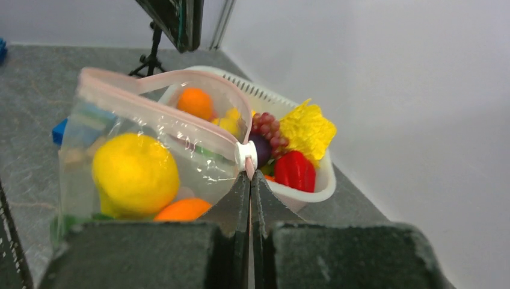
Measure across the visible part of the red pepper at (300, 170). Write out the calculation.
Physical size ≈ 7.5 cm
Edge pixels: (275, 164), (315, 175)
Size in pixels = √((315 − 275)² + (175 − 164)²) = 41 px
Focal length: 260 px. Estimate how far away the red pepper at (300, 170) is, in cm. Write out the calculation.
Distance from the camera = focal length × physical size / size in pixels = 260 × 7.5 / 41 = 47.6 cm
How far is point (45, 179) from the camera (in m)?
0.415
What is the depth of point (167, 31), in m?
0.232
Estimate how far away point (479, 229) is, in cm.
59.3
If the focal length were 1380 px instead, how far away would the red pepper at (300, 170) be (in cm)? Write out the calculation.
Distance from the camera = focal length × physical size / size in pixels = 1380 × 7.5 / 41 = 252.4 cm
